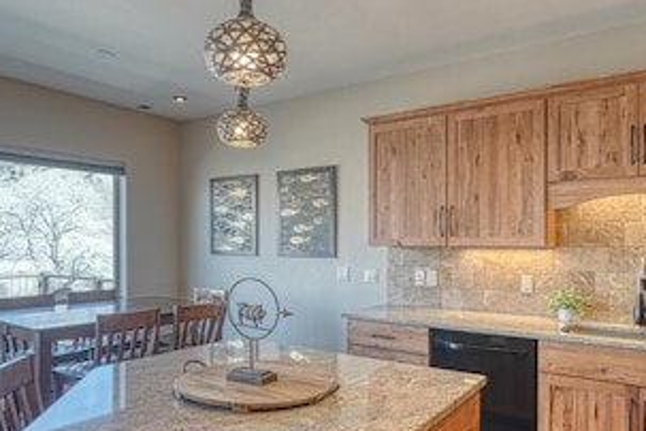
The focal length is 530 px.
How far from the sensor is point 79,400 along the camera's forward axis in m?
1.64

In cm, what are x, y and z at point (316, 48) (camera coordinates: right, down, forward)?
(-4, -109, 374)

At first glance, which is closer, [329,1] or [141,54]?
[329,1]

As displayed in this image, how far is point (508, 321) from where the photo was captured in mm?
3251

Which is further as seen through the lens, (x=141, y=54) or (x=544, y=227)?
(x=141, y=54)

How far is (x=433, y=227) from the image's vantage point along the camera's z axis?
3561 mm

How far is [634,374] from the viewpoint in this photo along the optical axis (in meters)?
2.51

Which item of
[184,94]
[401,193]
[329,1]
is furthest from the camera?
[184,94]

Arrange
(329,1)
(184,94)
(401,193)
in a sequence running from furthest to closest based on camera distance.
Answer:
(184,94) > (401,193) > (329,1)

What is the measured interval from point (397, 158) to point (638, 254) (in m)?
1.62

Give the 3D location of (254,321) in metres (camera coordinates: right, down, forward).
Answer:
(-0.24, 0.38, 1.83)

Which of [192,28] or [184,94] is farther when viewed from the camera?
[184,94]

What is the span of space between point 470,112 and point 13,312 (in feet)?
11.1

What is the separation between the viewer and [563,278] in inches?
131

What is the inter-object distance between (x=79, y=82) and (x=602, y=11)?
3.88 meters

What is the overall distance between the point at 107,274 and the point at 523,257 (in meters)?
3.89

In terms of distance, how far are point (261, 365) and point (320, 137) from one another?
2.99 meters

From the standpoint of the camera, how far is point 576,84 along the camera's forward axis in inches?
121

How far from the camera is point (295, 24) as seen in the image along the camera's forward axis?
3.36 meters

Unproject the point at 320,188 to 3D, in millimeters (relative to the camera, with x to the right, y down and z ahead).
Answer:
(-14, -194, 4594)

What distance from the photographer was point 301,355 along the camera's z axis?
2.24m

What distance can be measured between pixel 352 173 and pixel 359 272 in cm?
81

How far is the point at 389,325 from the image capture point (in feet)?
11.0
